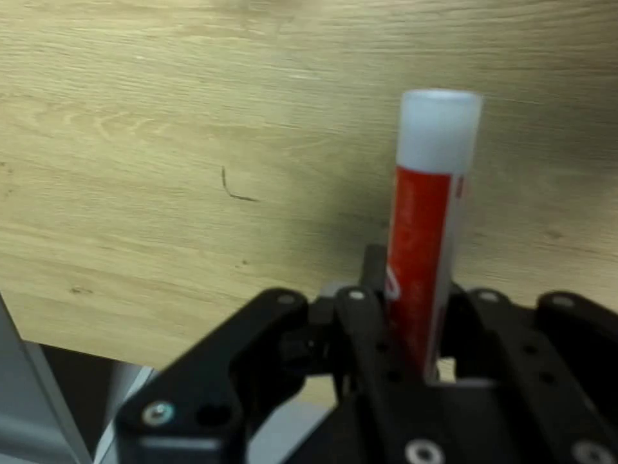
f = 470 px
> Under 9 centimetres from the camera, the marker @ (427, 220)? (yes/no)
no
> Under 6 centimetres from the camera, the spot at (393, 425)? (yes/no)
no
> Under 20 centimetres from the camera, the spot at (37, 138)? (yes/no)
no
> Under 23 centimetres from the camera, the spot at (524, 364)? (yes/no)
yes
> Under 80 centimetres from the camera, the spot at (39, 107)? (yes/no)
yes
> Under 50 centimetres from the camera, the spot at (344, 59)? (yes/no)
yes
